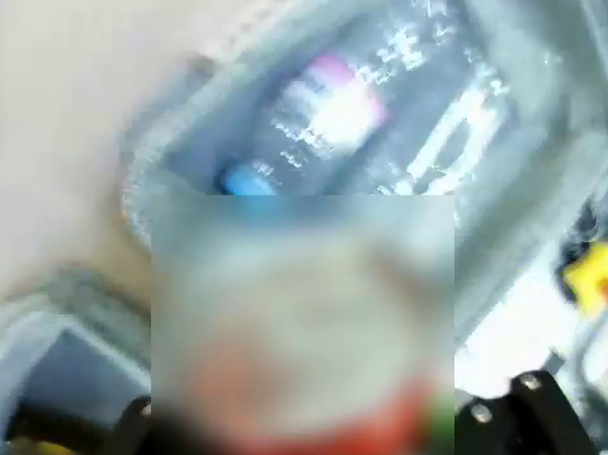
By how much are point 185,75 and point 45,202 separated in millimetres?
123

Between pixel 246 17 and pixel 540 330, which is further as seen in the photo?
pixel 540 330

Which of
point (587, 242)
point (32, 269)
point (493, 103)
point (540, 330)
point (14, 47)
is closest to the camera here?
point (14, 47)

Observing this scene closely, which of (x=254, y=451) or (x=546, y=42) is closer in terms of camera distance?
(x=254, y=451)

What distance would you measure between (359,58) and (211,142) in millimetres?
105

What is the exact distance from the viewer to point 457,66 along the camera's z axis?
320 mm

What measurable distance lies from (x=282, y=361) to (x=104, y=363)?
253 mm

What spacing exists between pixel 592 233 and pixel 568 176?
1.155 ft

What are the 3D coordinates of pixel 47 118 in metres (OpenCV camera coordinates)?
(-0.163, -0.070, 0.255)

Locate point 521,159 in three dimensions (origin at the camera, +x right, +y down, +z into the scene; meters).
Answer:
(0.178, -0.058, 0.348)

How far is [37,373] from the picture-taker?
11.10 inches

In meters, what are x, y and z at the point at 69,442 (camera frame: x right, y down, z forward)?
(-0.170, 0.153, 0.275)

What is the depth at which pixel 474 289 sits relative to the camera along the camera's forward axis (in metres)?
0.29

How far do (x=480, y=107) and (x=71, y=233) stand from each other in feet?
1.02

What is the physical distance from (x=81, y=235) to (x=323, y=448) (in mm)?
246

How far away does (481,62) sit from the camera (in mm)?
324

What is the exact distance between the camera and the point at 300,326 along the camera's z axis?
97mm

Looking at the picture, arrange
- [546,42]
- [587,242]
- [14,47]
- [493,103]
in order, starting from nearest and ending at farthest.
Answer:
[14,47]
[546,42]
[493,103]
[587,242]

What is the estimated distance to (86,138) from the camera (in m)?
0.27

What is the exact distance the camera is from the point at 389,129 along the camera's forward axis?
31.6cm

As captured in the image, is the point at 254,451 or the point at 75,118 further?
the point at 75,118

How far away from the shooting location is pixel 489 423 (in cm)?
9.5

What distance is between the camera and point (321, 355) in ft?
0.31
